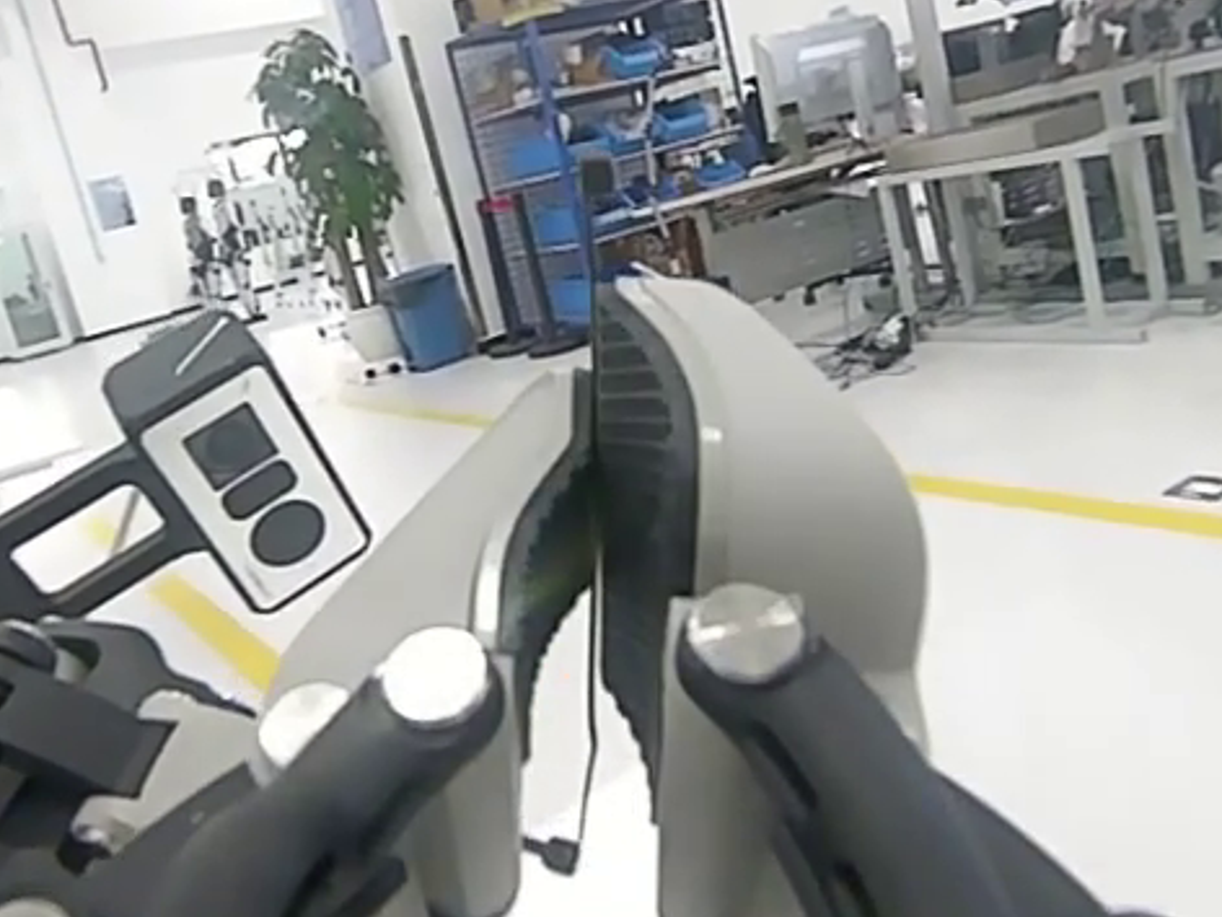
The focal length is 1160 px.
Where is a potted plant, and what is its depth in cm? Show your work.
Pixel: (319, 117)
Opposite edges: (276, 42), (388, 264)
Size in the image = sqrt((388 - 276)^2 + (264 - 42)^2) = 249 px
True size: about 114.6 cm
Depth = focal length * true size / size in the image = 1160 * 114.6 / 249 = 533.9 cm
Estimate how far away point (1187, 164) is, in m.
3.662
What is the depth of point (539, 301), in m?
5.093
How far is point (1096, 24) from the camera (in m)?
3.786
